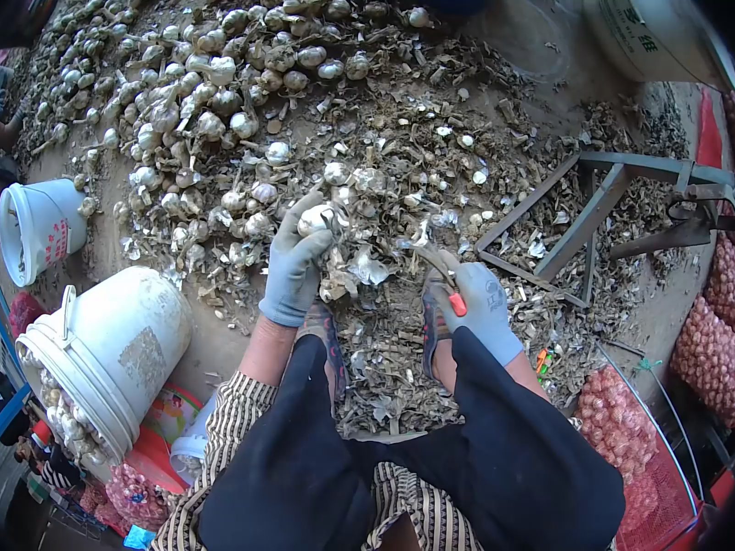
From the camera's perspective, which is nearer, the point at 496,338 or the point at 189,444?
the point at 496,338

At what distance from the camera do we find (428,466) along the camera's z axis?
300 millimetres

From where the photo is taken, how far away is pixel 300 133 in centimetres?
44.3

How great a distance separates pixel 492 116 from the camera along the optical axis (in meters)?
0.432

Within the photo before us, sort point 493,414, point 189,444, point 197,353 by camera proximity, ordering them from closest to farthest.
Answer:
point 493,414
point 189,444
point 197,353

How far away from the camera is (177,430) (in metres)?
0.553

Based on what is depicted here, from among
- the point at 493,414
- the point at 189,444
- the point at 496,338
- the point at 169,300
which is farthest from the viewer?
the point at 169,300

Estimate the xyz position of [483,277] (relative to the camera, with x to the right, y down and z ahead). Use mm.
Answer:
(162, 3, 370)

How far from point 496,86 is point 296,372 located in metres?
0.581

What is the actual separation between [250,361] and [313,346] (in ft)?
0.283

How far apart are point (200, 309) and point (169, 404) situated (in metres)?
0.353

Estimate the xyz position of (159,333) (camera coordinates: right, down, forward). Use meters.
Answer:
(-0.420, 0.118, 0.452)

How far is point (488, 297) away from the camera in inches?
13.71

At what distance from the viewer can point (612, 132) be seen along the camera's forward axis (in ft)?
1.257

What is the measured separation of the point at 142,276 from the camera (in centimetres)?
48.8

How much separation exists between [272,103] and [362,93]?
0.159 meters

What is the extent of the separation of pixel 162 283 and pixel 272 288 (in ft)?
1.330

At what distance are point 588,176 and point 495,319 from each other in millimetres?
409

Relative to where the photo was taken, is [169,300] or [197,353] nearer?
[169,300]

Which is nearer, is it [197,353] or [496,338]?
[496,338]

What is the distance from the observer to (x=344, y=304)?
550 mm

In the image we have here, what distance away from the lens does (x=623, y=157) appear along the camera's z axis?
0.285 m

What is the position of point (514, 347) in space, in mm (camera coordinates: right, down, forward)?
(209, 102, 352)
